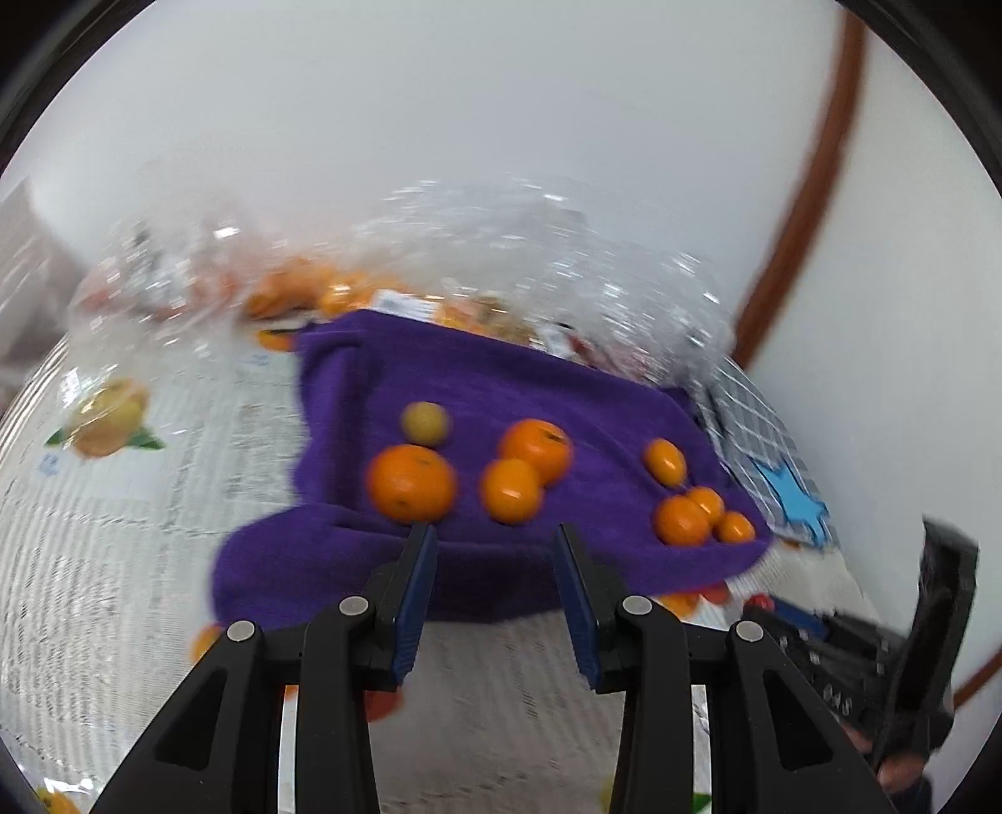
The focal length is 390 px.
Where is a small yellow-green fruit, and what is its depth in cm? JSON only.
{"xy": [426, 425], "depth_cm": 22.2}
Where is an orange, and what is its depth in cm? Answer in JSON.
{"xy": [408, 481], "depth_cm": 17.1}
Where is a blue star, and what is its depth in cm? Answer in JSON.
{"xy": [798, 504], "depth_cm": 36.3}
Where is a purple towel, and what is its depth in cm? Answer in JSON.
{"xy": [370, 363], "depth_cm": 25.3}
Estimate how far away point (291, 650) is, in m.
0.065
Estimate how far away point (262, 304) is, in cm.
26.6
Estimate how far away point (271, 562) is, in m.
0.114
